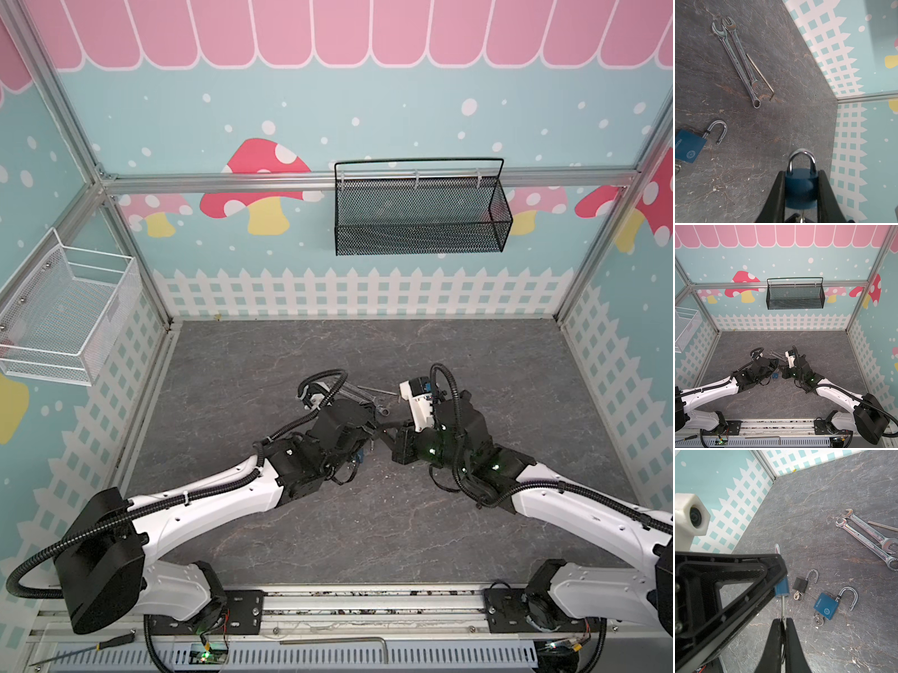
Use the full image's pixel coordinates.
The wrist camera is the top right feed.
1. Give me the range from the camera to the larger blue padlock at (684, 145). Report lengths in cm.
Around 19.3 centimetres.
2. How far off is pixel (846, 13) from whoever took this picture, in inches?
Around 15.7 inches.
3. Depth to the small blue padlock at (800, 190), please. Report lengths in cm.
Around 8.2 centimetres.
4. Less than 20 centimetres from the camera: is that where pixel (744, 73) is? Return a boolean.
False
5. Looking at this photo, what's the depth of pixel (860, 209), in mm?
Around 512 millimetres.
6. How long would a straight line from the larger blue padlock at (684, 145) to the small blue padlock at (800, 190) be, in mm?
Around 187 millimetres.
